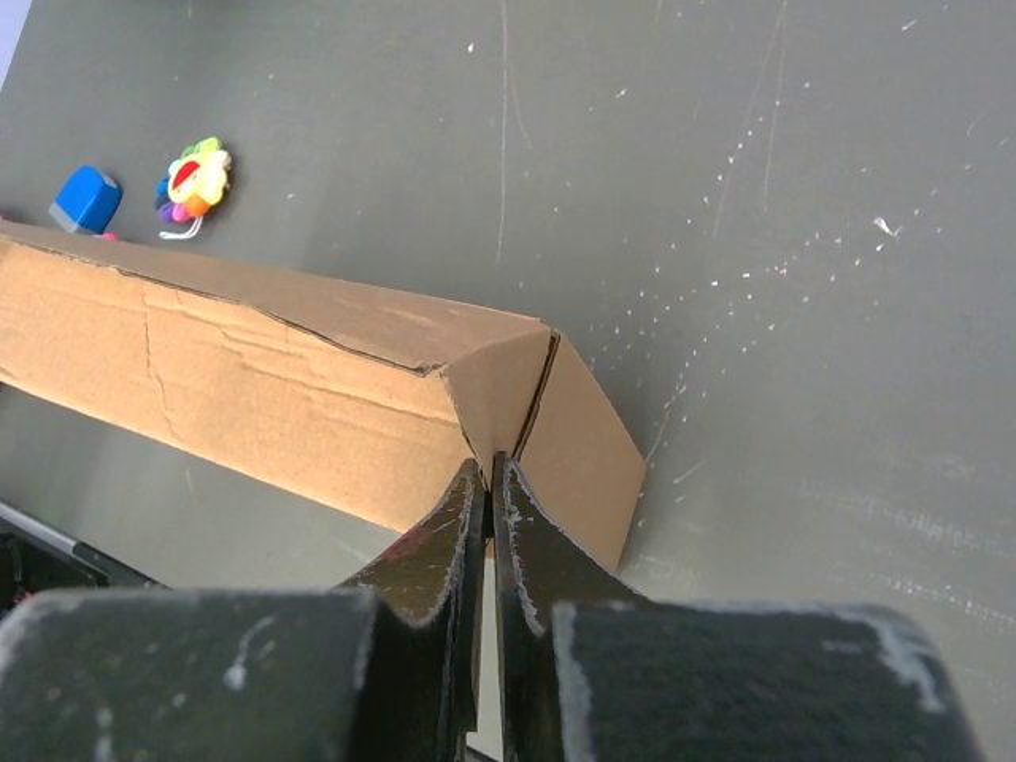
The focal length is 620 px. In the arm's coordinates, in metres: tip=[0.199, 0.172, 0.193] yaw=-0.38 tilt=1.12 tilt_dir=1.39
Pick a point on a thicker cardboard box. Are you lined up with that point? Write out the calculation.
Thicker cardboard box: at (346, 396)
Where the gripper would land if lowered vertically: (572, 486)
Gap right in the picture ≈ -0.041 m
Gap up in the picture ≈ 0.020 m
Picture right, in the arm's axes = (cos(yaw), sin(yaw)) = (cos(-0.38), sin(-0.38)) = (0.929, -0.371)
Picture up, in the arm's axes = (-sin(yaw), cos(yaw)) = (0.371, 0.929)
Move = gap right × picture right + gap up × picture up = -0.041 × (0.929, -0.371) + 0.020 × (0.371, 0.929) = (-0.031, 0.034) m
Goal = tip + move = (0.199, 0.172) + (-0.031, 0.034) = (0.168, 0.206) m
Distance to move = √((-0.031)² + 0.034²) = 0.046 m
Lined up (within 0.02 m)? 0.046 ≥ 0.02, so no
